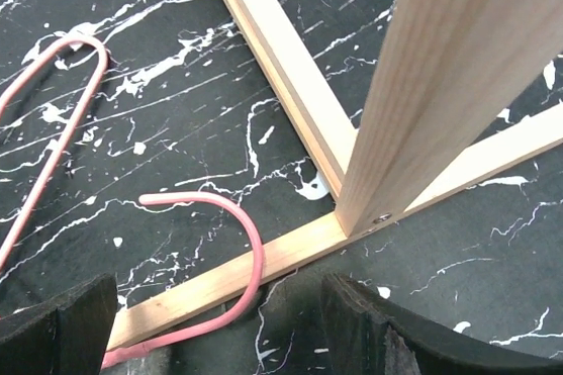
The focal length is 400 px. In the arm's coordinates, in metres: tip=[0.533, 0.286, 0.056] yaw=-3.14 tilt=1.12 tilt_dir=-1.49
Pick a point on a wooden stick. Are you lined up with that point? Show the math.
Wooden stick: at (463, 50)
Spot straight below the gripper: (223, 283)
Error right in the picture ≈ 0.049 m
Error up in the picture ≈ 0.013 m
Picture right, in the arm's axes = (cos(yaw), sin(yaw)) = (cos(-3.14), sin(-3.14)) = (-1.000, -0.002)
Picture up, in the arm's axes = (-sin(yaw), cos(yaw)) = (0.002, -1.000)
Move = error right × picture right + error up × picture up = 0.049 × (-1.000, -0.002) + 0.013 × (0.002, -1.000) = (-0.049, -0.013) m
Goal = tip + move = (0.533, 0.286) + (-0.049, -0.013) = (0.484, 0.273) m
Length of the move = √((-0.049)² + (-0.013)²) = 0.051 m
Lined up (within 0.02 m)? 0.051 ≥ 0.02, so no
